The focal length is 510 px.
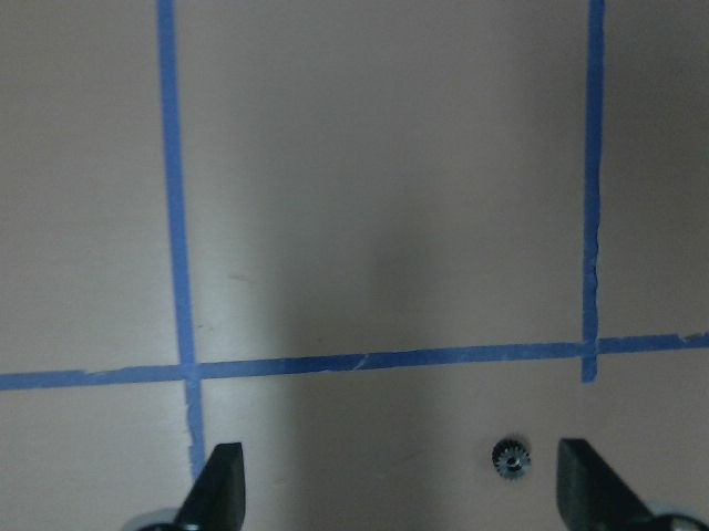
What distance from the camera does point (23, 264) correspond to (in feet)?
1.00

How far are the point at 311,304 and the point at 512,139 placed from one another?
15.2 centimetres

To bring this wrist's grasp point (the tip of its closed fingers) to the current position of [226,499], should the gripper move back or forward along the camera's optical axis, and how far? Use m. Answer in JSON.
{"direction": "back", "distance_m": 0.034}

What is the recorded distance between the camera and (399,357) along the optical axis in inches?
12.30

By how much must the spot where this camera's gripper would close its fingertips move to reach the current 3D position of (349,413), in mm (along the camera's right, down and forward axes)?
(-17, 32, 156)

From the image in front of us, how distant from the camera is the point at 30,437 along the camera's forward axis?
0.32 meters

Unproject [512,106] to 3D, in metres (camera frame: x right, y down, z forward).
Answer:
(0.089, -0.093, 0.296)

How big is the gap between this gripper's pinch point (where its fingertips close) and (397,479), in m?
0.18

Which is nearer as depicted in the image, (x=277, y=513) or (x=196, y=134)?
(x=196, y=134)

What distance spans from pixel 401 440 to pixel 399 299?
8.9cm

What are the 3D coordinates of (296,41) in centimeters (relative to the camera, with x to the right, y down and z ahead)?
(-3.5, -12.8, 29.1)

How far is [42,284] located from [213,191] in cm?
11.7

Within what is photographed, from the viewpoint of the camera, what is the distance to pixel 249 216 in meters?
0.30

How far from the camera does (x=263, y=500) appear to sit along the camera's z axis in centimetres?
32.2

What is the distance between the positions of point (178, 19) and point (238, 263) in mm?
142

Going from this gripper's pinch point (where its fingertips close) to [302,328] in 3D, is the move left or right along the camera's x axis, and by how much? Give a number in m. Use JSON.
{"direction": "left", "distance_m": 0.045}

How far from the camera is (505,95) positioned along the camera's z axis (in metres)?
0.29

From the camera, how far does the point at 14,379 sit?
0.31 meters

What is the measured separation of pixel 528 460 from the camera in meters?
0.32

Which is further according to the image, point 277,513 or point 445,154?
point 277,513

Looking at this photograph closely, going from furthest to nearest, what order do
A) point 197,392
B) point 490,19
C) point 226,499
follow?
point 197,392, point 490,19, point 226,499

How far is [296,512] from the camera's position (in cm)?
32.3

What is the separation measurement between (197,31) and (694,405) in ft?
1.22

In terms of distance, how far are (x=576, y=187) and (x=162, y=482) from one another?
1.017 feet

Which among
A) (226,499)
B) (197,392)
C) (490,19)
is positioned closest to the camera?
(226,499)

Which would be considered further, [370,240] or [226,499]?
[370,240]

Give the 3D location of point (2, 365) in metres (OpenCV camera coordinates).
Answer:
(-0.216, 0.060, 0.311)
